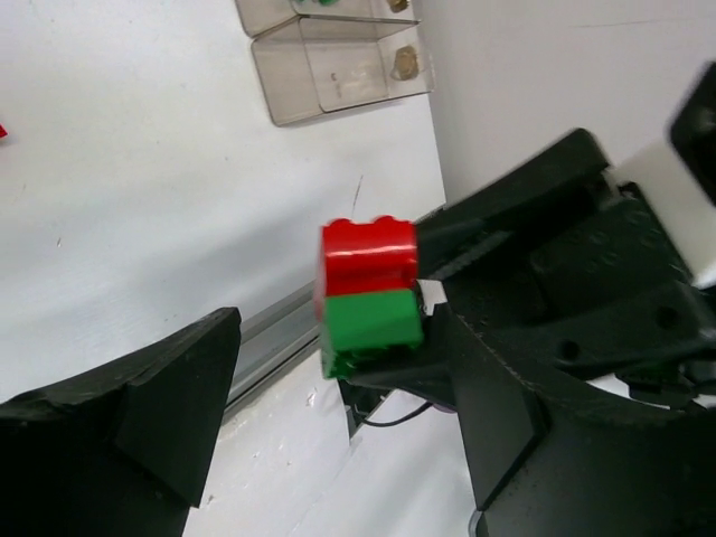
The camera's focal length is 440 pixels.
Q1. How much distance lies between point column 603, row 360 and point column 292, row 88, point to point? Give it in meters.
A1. approx. 0.328 m

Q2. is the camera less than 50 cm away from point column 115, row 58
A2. yes

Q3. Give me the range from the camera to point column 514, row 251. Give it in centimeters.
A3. approx. 20.5 cm

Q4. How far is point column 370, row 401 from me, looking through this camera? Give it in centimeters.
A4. approx. 52.3 cm

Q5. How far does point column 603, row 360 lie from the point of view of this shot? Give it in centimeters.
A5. approx. 15.1 cm

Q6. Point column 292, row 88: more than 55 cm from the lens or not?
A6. no

